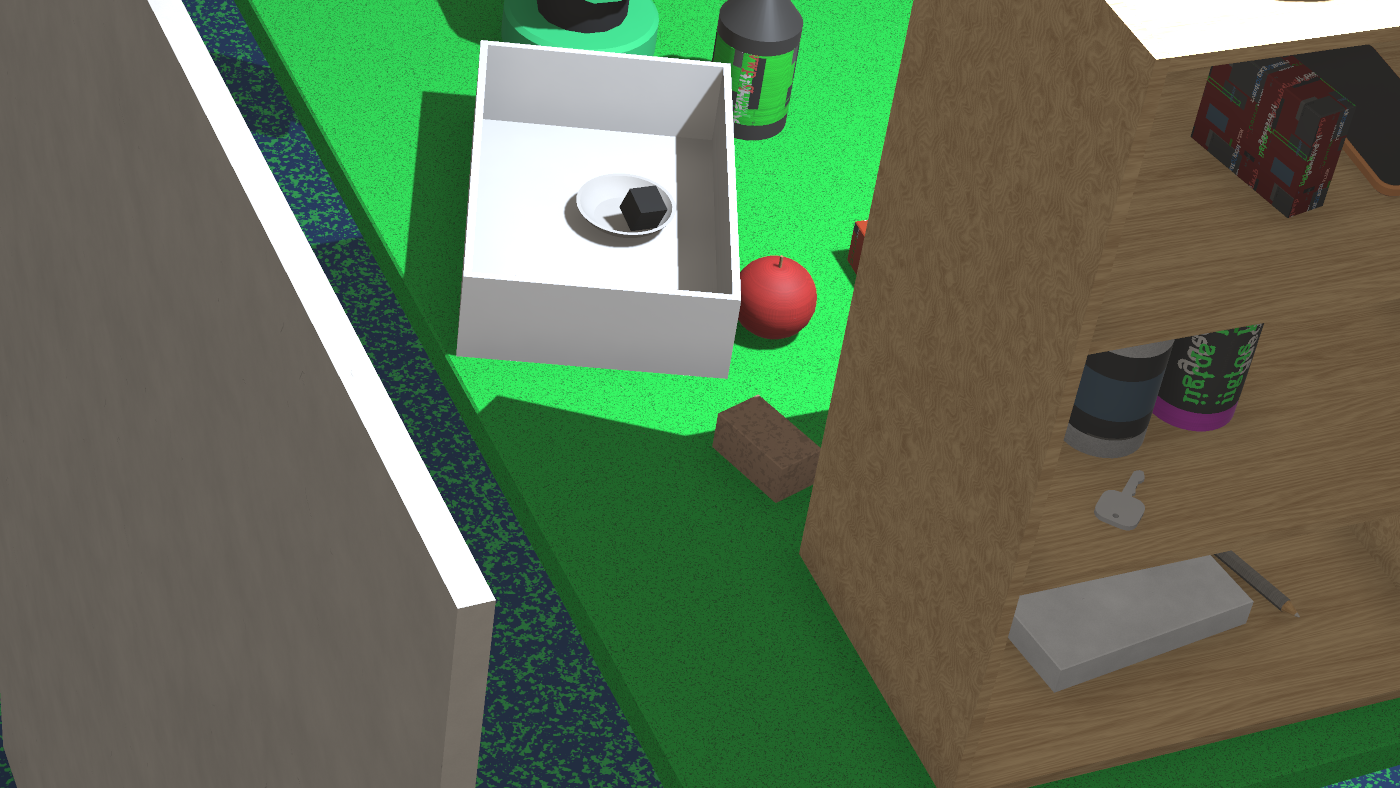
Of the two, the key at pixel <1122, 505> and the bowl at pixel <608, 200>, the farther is the bowl.
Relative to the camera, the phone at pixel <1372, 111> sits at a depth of 1.73 m.
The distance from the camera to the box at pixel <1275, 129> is 1.63 m.
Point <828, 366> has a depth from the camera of 2.10 m.
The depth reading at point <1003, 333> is 1.61 m.
